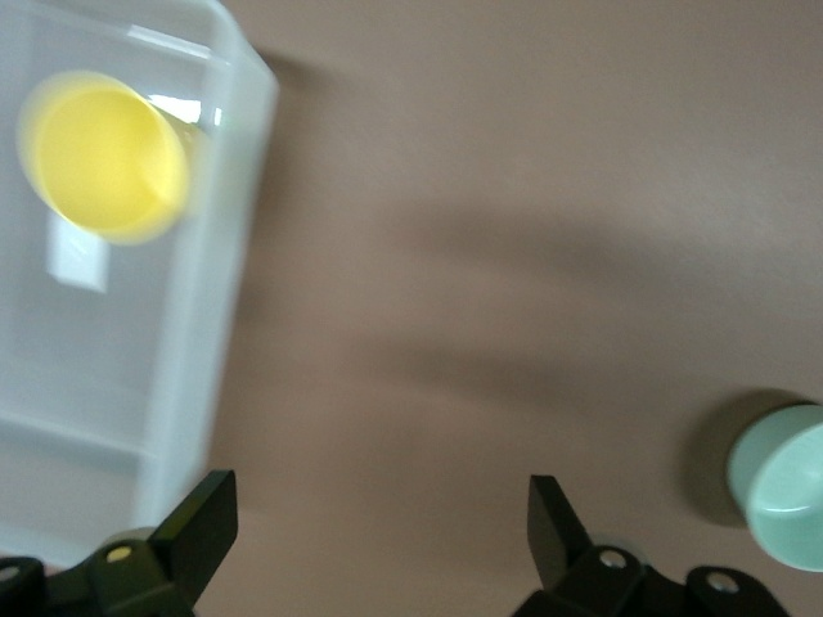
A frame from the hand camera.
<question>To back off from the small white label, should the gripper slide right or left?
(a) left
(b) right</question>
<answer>b</answer>
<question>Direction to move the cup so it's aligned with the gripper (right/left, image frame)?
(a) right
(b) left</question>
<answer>b</answer>
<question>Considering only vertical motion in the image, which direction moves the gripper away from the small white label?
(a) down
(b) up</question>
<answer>a</answer>
